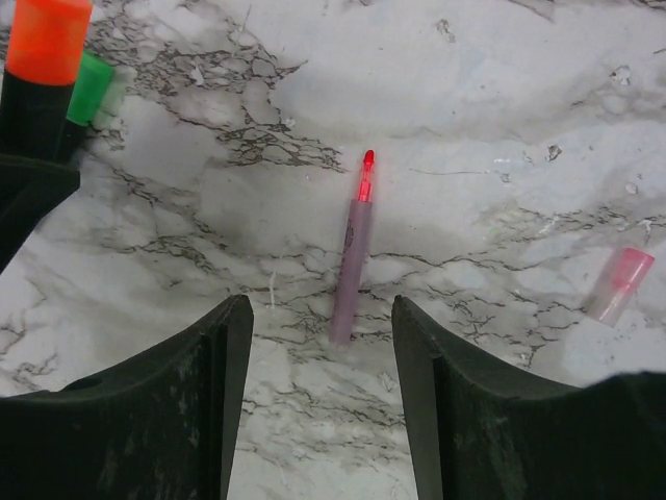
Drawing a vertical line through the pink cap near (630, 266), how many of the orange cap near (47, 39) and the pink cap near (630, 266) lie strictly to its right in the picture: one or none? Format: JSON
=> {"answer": "none"}
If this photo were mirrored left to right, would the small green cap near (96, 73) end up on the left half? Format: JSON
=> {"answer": "no"}
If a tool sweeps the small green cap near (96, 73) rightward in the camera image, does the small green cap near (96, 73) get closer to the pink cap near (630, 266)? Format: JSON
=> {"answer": "yes"}
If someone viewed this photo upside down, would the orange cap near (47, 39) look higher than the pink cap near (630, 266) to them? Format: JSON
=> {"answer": "no"}
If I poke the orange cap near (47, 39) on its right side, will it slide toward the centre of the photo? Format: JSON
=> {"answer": "no"}
